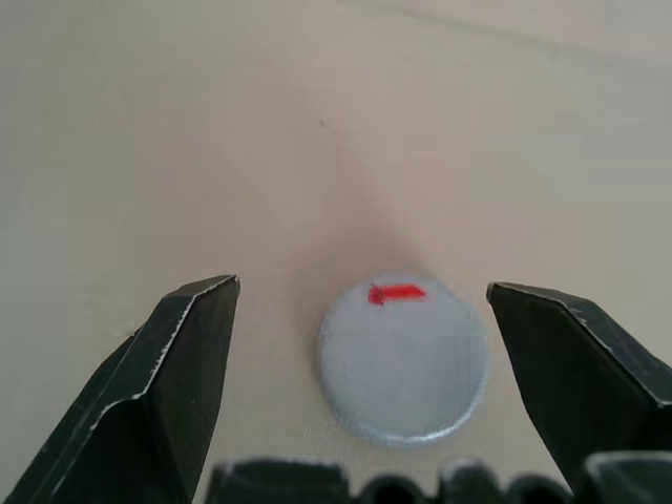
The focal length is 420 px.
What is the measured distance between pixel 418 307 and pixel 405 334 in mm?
11

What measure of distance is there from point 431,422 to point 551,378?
2.44 inches

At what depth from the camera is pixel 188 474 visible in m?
0.067

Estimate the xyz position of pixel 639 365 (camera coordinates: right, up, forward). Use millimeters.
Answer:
(45, -17, 60)

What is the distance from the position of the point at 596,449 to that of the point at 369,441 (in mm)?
76

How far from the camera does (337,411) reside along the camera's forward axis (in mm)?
133

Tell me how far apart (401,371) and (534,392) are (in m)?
0.061

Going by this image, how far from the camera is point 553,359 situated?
0.245ft

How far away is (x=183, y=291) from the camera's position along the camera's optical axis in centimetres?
7.9

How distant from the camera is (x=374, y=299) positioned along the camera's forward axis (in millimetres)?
151

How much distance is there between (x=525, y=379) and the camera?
3.29 inches

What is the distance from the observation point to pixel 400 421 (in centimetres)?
13.0

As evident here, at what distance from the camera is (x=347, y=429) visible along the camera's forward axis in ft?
0.429

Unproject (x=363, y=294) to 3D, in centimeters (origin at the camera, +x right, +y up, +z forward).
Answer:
(1.2, -1.6, 15.2)

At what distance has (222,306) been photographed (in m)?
0.089

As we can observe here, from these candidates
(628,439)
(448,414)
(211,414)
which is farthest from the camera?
(448,414)

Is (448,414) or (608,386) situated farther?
(448,414)

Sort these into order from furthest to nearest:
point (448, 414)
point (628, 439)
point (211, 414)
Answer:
point (448, 414) → point (211, 414) → point (628, 439)

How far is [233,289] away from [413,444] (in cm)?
7.6

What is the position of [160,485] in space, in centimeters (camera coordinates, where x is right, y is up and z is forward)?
(-2.6, -3.6, 6.3)

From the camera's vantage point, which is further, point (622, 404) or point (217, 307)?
point (217, 307)

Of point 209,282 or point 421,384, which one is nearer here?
point 209,282

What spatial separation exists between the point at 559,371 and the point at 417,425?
66 millimetres
